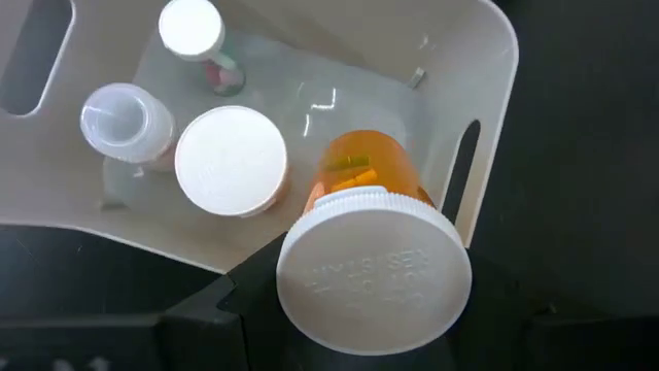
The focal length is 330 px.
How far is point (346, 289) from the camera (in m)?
0.074
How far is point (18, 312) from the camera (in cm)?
19.6
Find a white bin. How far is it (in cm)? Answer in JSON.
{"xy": [449, 37], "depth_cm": 14.7}
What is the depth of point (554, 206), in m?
0.209
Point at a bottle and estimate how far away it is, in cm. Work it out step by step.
Position in the image: (127, 119)
Edges: (121, 160), (142, 89)
Span in the image = √((142 - 121)² + (160 - 89)²) = 74 px
True span ≈ 3.2 cm
Depth = focal length × true span / span in the image = 330 × 3.2 / 74 = 14.3 cm
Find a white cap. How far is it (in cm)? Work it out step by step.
Position in the image: (232, 160)
Edges: (175, 161), (286, 161)
Span in the image = 286 - 175 = 111 px
True span ≈ 4.3 cm
Depth = focal length × true span / span in the image = 330 × 4.3 / 111 = 12.8 cm
